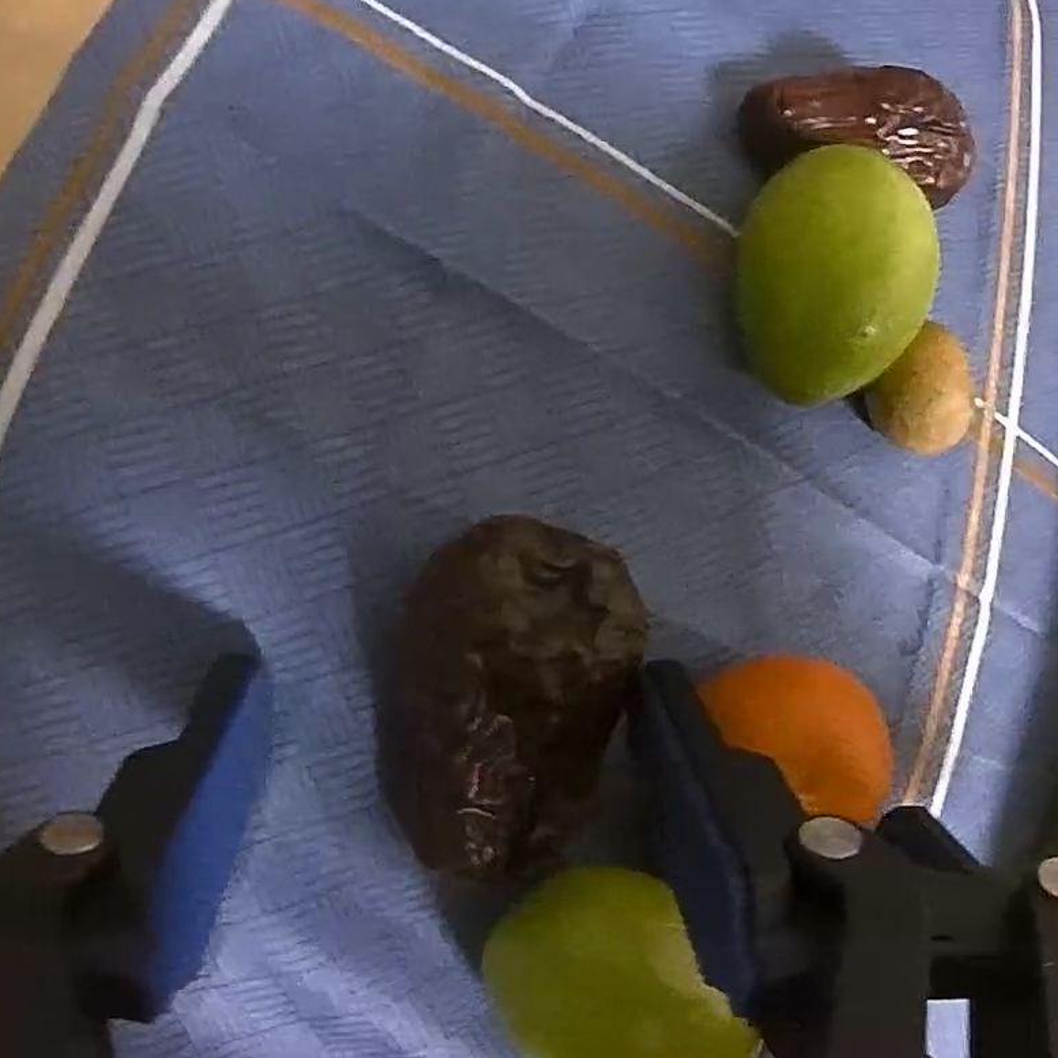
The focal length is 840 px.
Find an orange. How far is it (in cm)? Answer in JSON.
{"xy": [808, 714], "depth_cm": 11.4}
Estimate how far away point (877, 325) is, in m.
0.13
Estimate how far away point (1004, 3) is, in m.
0.19
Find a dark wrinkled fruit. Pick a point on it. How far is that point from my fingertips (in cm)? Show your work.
Where the fingertips would meet: at (437, 668), depth ≈ 13.1 cm
Dark wrinkled fruit: at (521, 652), depth ≈ 10.6 cm
Ahead = object depth − fingertip depth = 10.6 − 13.1 = -2.5 cm
Right of the fingertips ≈ 1.1 cm
Down from the fingertips ≈ -0.9 cm
Total distance = √(ahead² + right² + down²) = √((-2.5)² + 1.1² + (-0.9)²) = 2.9 cm
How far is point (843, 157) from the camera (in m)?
0.13
